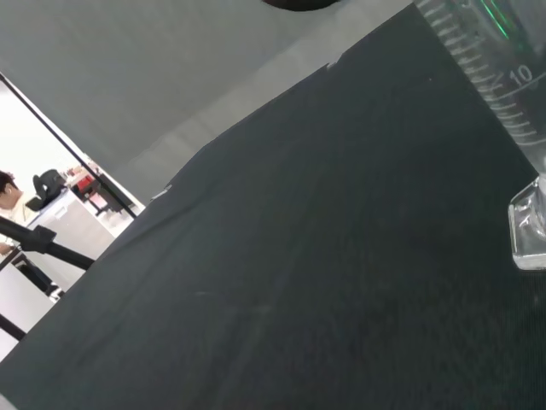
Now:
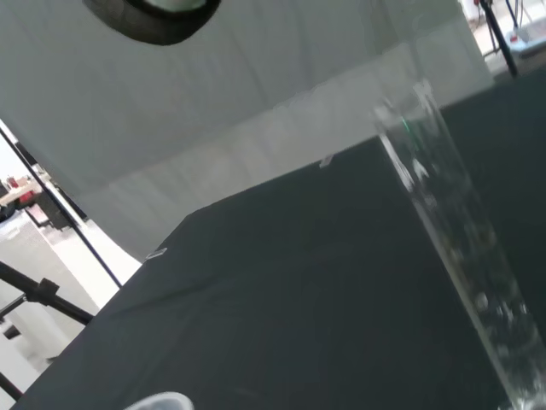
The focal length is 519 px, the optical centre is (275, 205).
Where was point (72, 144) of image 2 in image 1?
[99, 114]
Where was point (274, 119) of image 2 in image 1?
[297, 54]
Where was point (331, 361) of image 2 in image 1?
[306, 244]
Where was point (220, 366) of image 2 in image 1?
[191, 277]
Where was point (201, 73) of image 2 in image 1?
[214, 16]
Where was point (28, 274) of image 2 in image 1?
[81, 251]
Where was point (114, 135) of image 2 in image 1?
[138, 98]
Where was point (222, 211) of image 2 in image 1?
[227, 138]
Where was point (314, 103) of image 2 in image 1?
[338, 29]
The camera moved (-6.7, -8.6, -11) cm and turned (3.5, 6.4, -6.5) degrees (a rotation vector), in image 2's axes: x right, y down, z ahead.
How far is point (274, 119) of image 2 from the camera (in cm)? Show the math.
Match in image 1: (297, 54)
Lens distortion: small
With the camera's turn undone = (297, 54) rotated by (-3.5, -6.4, 6.5) degrees = (254, 88)
Parallax in y = 88 - 119 = -31 px
Pixels from centre = 88 - 205 = -117 px
Depth = (focal length × move down - pixels from centre × move ahead) / parallax = (519 × (-8.6) - (-117) × (-11)) / (-31) = (-4463.4 - 1287) / (-31) = -5750.4 / (-31) = 185.5 cm
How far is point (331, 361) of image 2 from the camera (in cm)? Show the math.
Match in image 1: (306, 244)
Lens distortion: small
With the camera's turn undone = (306, 244) rotated by (-3.5, -6.4, 6.5) degrees = (242, 276)
Parallax in x = 242 - 331 = -89 px
Pixels from centre = 242 - 275 = -33 px
Depth = (focal length × move right - pixels from centre × move ahead) / parallax = (519 × (-6.7) - (-33) × (-11)) / (-89) = (-3477.3 - 363) / (-89) = -3840.3 / (-89) = 43.1 cm
